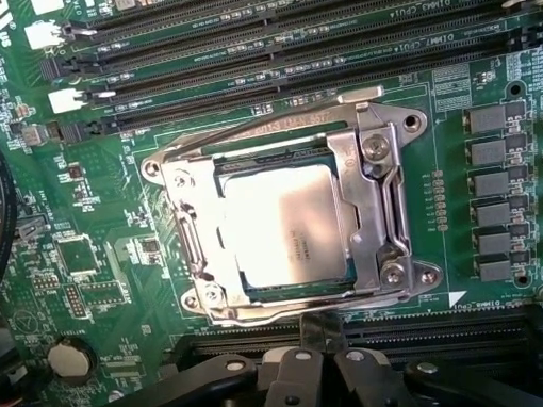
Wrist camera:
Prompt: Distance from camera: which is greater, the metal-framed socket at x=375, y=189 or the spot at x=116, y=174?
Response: spot at x=116, y=174

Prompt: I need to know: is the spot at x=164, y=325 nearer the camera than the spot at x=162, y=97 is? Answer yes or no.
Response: no

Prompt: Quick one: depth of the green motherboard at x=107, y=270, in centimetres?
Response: 17.7

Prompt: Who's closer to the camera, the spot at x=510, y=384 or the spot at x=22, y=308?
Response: spot at x=510, y=384

